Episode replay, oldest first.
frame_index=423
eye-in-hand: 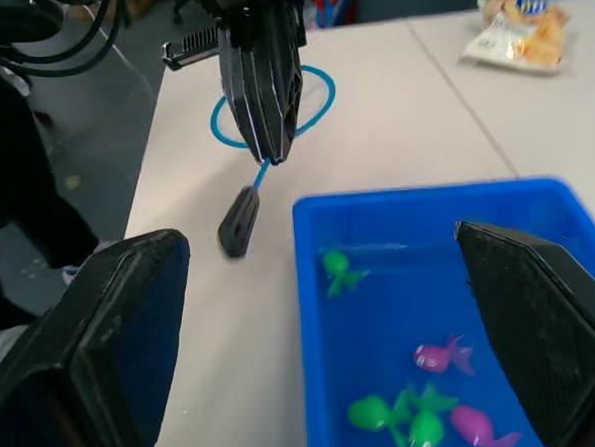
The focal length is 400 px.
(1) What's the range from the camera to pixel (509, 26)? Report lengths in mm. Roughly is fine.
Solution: about 550 millimetres
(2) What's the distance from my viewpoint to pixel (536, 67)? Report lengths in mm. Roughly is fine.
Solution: about 525 millimetres
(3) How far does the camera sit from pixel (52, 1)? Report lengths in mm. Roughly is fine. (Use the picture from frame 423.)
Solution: about 272 millimetres
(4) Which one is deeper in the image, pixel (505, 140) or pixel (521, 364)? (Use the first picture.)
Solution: pixel (505, 140)
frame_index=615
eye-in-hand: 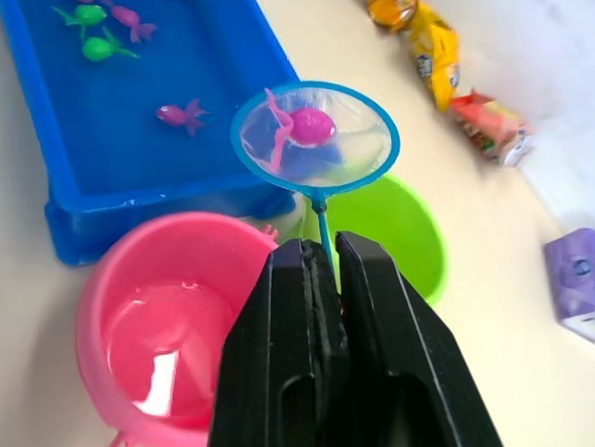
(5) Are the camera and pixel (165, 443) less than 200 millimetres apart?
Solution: yep
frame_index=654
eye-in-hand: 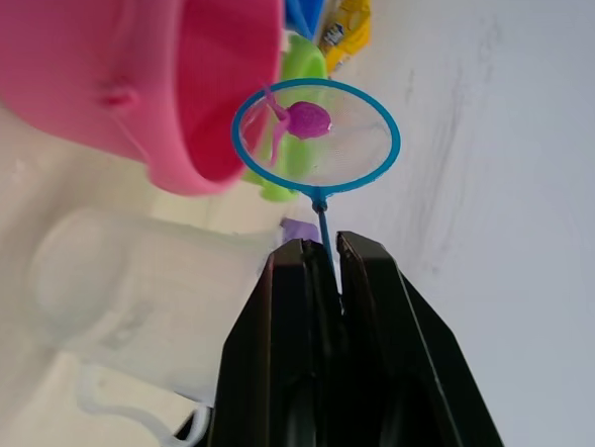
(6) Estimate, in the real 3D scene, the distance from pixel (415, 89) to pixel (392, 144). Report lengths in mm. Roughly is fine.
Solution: about 630 millimetres
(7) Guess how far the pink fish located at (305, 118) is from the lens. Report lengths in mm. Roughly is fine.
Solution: about 184 millimetres
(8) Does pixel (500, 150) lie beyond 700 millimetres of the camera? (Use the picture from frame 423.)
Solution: nope
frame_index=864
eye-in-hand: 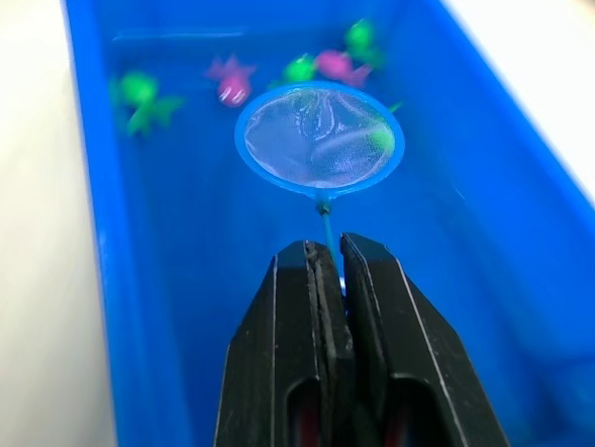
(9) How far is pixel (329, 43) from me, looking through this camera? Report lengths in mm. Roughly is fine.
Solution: about 272 millimetres
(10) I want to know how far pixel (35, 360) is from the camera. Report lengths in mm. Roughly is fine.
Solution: about 170 millimetres
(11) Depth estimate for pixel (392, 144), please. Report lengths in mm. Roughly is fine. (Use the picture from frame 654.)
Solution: about 178 millimetres
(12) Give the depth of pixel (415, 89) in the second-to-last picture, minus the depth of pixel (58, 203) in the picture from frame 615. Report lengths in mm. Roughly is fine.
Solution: 551 millimetres
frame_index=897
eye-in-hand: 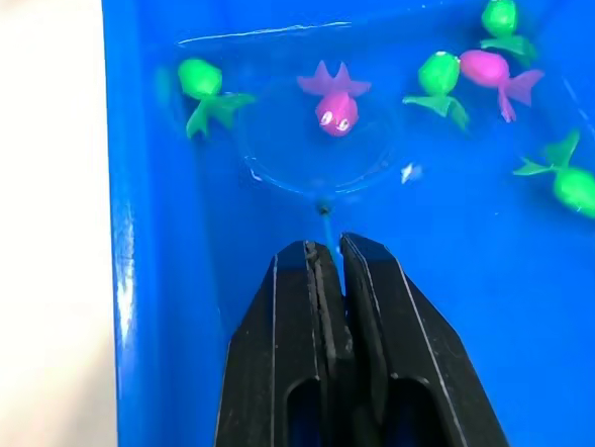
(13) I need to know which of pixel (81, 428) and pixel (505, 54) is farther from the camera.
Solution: pixel (505, 54)
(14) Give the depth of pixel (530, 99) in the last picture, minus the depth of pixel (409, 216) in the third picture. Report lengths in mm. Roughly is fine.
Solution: -574 millimetres
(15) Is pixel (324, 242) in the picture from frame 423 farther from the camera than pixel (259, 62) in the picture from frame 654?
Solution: yep
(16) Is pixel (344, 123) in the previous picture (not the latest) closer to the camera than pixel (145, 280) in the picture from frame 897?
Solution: nope
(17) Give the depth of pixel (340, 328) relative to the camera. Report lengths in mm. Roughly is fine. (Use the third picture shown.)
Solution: about 70 millimetres
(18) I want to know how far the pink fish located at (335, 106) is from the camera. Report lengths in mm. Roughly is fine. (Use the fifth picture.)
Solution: about 165 millimetres
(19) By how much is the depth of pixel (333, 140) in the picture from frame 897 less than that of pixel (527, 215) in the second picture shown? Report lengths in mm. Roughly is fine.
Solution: 422 millimetres
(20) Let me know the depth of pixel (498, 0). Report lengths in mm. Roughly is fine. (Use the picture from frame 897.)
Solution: about 186 millimetres
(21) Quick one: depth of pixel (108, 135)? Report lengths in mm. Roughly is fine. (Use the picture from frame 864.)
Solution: about 140 millimetres
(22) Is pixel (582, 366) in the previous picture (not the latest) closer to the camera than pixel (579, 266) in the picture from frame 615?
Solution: yep
